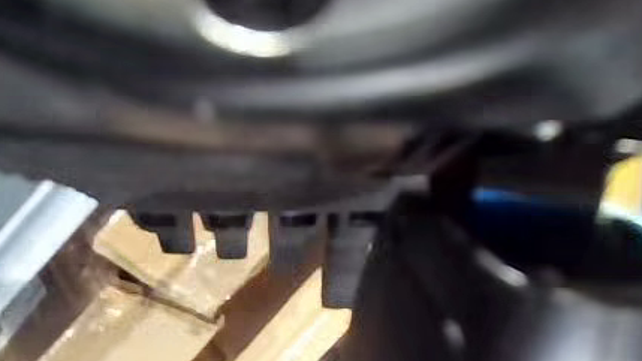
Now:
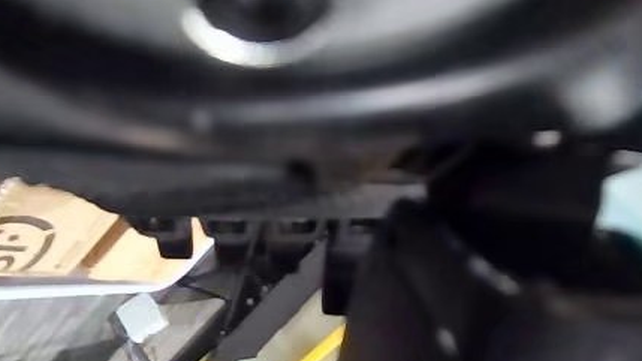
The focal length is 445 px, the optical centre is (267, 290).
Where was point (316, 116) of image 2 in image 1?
moved
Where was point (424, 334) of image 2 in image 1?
on the gripper
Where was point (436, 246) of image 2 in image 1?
on the gripper
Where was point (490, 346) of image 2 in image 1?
on the gripper
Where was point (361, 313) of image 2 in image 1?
on the gripper
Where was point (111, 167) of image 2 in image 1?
on the gripper
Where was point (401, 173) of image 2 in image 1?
on the gripper
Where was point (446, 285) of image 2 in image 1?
on the gripper
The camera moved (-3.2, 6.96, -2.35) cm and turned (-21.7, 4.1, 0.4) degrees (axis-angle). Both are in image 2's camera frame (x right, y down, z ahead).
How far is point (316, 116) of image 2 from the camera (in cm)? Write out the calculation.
Match in image 1: it moved, so can't triangulate
Depth ≈ 4.7 cm
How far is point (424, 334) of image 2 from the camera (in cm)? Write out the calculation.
Match in image 1: it moves with the camera, so can't triangulate
Depth ≈ 4.7 cm
